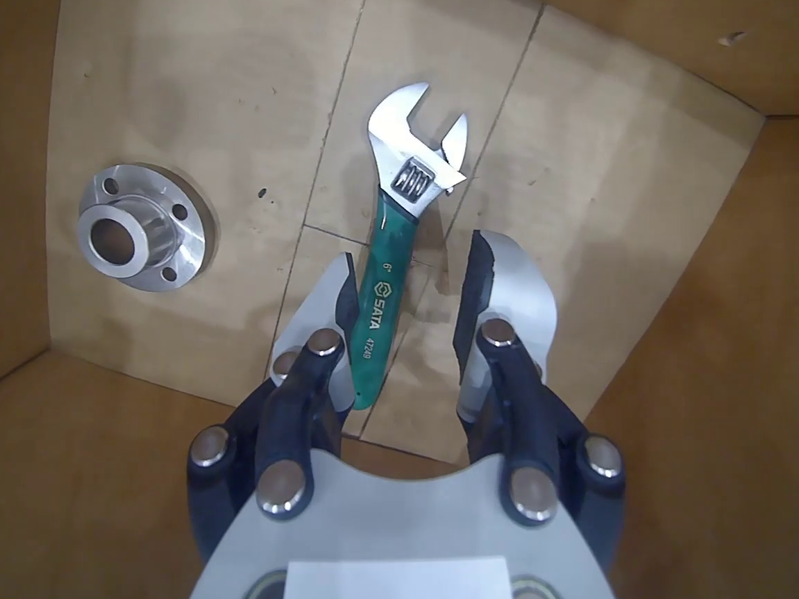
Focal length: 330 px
Operator: Reading the objects left to right like words in a sentence, does the round steel flange at pixel <141, 228> come before or after the green-handled adjustable wrench at pixel <413, 173>?
Robot: before
Operator: In standard image pixel coordinates, would the check x(the round steel flange at pixel <141, 228>) < x(the green-handled adjustable wrench at pixel <413, 173>) pass?
Robot: yes
